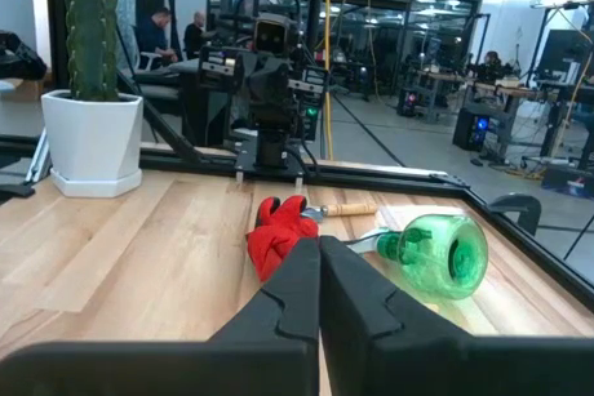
<question>To end up at the translucent green vessel, does the pale wooden tool handle have to move farther from the camera or closer to it?</question>
<answer>closer</answer>
<question>Given a 20 centimeters finger opening, is the translucent green vessel narrow enough? Return a boolean.</question>
<answer>True</answer>
<question>Which lateral direction should the translucent green vessel be displaced in so that it is horizontally centred in the frame, the camera remaining stationary?</question>
<answer>left</answer>
